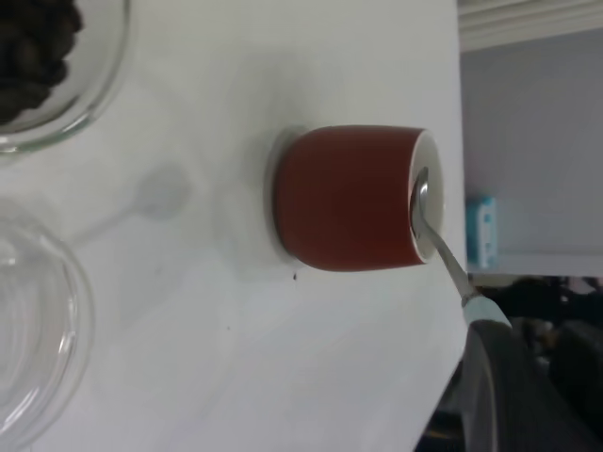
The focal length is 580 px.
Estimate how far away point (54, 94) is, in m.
0.132
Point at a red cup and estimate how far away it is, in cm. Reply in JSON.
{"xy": [344, 199], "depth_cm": 32.4}
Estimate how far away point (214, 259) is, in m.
0.303
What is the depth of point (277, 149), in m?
0.360
